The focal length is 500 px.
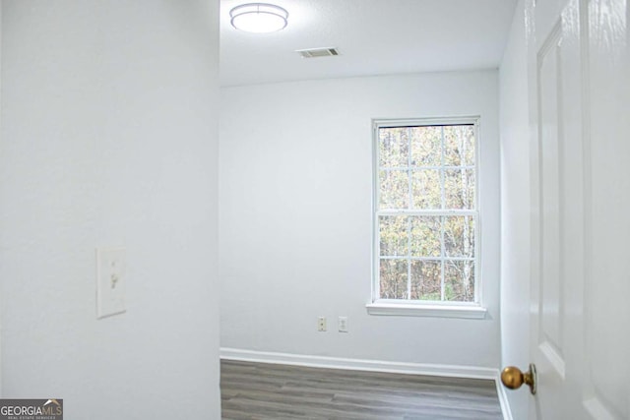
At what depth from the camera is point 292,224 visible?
14.8ft

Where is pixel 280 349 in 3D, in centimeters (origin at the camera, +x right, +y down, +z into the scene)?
(-32, 127, 454)

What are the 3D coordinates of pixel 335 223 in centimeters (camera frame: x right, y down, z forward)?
(18, 12, 440)

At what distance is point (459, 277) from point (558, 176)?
137 inches

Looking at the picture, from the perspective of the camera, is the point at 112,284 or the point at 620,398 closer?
the point at 620,398

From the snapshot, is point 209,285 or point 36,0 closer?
point 36,0

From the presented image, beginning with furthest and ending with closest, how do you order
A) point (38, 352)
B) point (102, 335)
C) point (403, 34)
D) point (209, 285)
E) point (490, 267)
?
1. point (490, 267)
2. point (403, 34)
3. point (209, 285)
4. point (102, 335)
5. point (38, 352)

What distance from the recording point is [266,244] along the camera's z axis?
4.58 metres

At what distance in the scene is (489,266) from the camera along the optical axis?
4113 mm

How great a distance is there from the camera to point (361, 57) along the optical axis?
3.80 m

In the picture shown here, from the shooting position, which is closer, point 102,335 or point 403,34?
point 102,335

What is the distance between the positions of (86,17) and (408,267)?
12.3 ft

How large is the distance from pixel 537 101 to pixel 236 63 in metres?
3.17

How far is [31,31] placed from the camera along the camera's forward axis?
82cm

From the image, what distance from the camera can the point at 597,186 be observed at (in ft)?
2.41

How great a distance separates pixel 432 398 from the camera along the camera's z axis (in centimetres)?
362

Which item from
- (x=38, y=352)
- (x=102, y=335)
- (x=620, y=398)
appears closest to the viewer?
(x=620, y=398)

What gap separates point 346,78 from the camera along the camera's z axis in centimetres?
437

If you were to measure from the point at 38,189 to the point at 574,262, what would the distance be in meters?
0.91

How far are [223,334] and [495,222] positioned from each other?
8.67 feet

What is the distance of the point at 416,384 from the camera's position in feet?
12.9

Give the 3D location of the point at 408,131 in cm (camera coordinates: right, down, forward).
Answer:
(82, -69, 439)

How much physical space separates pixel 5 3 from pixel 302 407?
10.5 feet
